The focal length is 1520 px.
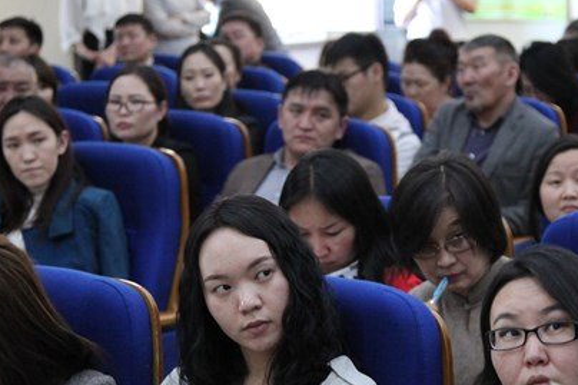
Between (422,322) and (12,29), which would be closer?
(422,322)

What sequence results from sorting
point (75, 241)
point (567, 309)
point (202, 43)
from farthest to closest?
point (202, 43), point (75, 241), point (567, 309)

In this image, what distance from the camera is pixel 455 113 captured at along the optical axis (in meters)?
5.59

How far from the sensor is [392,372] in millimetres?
2486

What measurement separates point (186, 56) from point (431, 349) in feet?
13.3

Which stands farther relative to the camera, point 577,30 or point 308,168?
point 577,30

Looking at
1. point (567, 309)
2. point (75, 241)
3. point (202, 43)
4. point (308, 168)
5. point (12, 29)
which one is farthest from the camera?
point (12, 29)

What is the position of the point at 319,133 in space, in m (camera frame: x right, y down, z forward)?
(0.10, -0.19, 4.84)

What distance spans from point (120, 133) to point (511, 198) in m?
1.36

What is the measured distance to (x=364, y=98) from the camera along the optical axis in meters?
5.98

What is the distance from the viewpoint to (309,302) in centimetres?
251

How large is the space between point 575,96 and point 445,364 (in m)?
3.91

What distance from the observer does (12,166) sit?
14.2ft

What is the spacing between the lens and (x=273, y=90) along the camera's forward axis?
25.4ft

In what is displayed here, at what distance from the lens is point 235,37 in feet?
29.0

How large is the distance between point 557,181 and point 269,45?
5782mm

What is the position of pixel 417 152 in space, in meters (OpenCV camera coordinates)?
(0.48, -0.15, 5.68)

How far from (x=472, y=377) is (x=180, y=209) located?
5.16ft

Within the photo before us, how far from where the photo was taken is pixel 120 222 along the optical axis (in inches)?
168

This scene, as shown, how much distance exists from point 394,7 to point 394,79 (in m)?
4.13

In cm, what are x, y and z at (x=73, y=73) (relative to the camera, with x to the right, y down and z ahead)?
(-130, -72, 943)

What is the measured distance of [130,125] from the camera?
529 centimetres

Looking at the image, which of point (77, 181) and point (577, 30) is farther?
point (577, 30)
